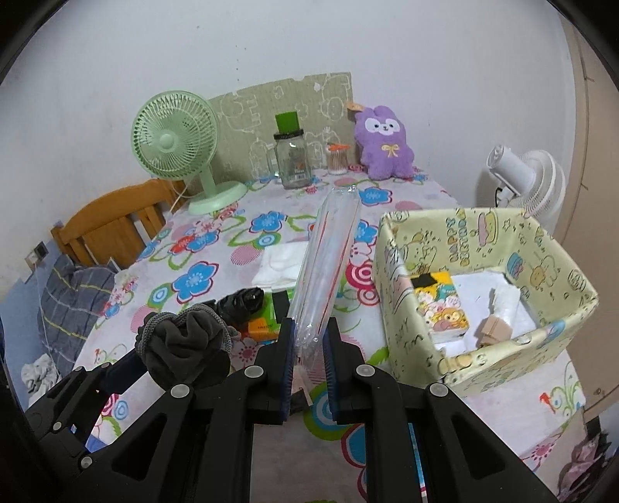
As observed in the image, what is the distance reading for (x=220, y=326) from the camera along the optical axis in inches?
5.42

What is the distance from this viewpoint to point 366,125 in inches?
20.02

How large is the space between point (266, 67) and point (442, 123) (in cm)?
53.2

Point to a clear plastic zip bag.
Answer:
(329,255)

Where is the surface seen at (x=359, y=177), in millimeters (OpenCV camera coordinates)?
(129, -220, 559)

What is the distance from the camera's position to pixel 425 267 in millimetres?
237

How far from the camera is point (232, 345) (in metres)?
0.25

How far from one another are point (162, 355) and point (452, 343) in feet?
0.77

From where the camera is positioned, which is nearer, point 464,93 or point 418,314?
point 418,314

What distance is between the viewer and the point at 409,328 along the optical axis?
0.13 meters

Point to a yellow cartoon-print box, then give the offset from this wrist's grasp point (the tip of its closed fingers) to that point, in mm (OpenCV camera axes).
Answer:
(402, 286), offset (61, -22, 18)

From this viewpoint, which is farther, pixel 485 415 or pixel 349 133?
pixel 349 133

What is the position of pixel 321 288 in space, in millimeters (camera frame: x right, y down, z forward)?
(6, 10, 109)

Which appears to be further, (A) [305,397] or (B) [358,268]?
(B) [358,268]

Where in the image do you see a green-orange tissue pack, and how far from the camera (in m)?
(265, 321), 0.238 m

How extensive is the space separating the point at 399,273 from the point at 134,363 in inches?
7.51

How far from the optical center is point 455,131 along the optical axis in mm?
552

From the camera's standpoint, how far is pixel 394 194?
0.46 metres

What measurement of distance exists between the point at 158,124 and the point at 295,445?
0.57 m

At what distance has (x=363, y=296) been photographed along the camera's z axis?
0.890 ft
